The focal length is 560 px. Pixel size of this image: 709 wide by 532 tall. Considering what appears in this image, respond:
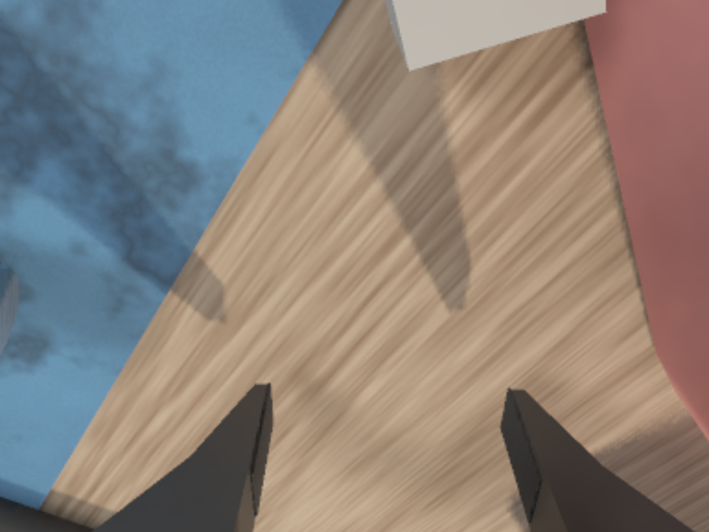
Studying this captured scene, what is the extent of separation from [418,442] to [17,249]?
0.125 meters

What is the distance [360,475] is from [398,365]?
0.050m

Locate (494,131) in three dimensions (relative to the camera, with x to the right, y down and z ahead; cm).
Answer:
(3.0, -2.9, 12.0)

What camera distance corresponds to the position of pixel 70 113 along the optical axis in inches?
4.44

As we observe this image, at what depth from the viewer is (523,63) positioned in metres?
0.112

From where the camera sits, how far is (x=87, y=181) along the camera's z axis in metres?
0.122

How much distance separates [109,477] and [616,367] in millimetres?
160

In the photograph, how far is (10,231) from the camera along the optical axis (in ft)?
0.421

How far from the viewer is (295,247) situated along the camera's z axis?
0.135 metres

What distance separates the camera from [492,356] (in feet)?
0.516

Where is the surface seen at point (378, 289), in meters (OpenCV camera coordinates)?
(0.006, 0.006, 0.143)

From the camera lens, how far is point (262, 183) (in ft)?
0.410

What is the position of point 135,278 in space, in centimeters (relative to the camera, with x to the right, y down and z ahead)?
(-5.4, 0.3, 13.7)

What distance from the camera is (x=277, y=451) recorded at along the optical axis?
0.178 meters

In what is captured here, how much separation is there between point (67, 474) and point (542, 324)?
0.509 feet

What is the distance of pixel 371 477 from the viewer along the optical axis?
187 millimetres
